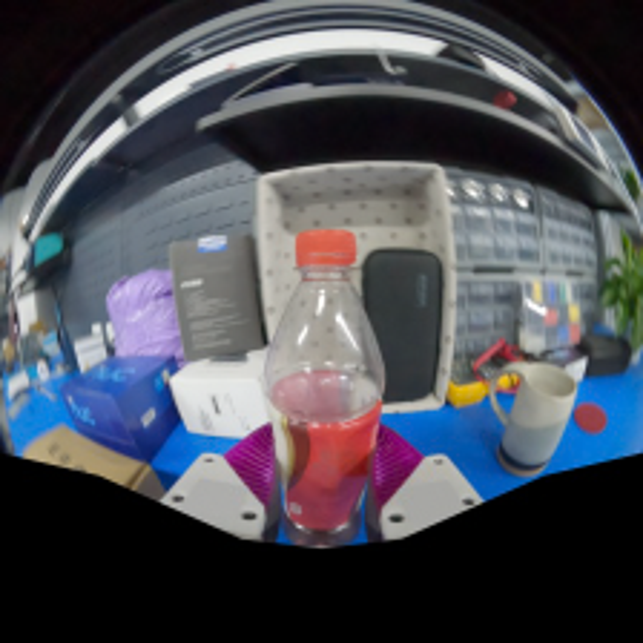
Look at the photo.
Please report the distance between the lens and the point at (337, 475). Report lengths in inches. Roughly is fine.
Roughly 4 inches.

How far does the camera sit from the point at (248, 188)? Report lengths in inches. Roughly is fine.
Roughly 21 inches.

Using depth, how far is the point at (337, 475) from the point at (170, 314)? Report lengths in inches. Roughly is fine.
Roughly 16 inches.

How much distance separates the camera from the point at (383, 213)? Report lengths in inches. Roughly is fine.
Roughly 14 inches.

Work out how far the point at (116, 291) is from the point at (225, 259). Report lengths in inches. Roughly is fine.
Roughly 10 inches.

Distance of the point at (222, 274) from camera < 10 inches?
No.

